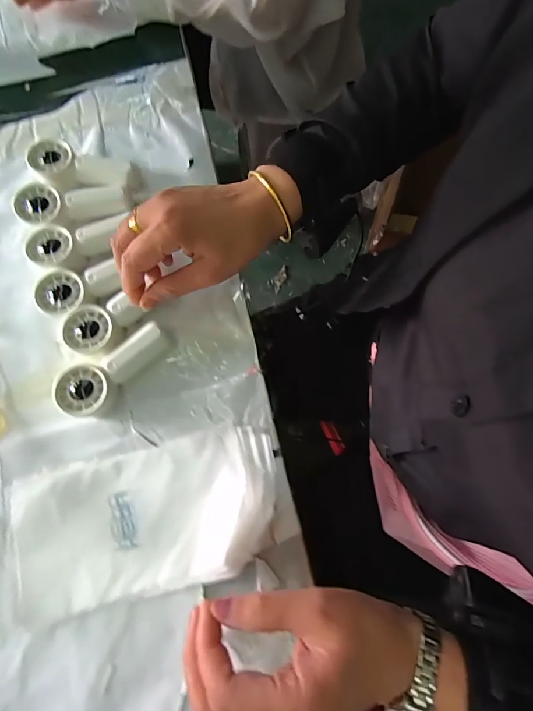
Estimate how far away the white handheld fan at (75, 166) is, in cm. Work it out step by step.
Opposite edges: (28, 150), (125, 182)
Physical size ≈ 11.1 cm
Apparent size = sqrt((125 - 28)^2 + (182 - 150)^2) = 102 px
Focal length ≈ 390 px
Depth = focal length * physical size / apparent size = 390 * 11.1 / 102 = 42.4 cm
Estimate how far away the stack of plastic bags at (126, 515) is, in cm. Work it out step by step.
Opposite edges: (12, 557), (275, 488)
Physical size ≈ 23.5 cm
Apparent size = sqrt((275 - 12)^2 + (557 - 488)^2) = 272 px
Depth = focal length * physical size / apparent size = 390 * 23.5 / 272 = 33.7 cm
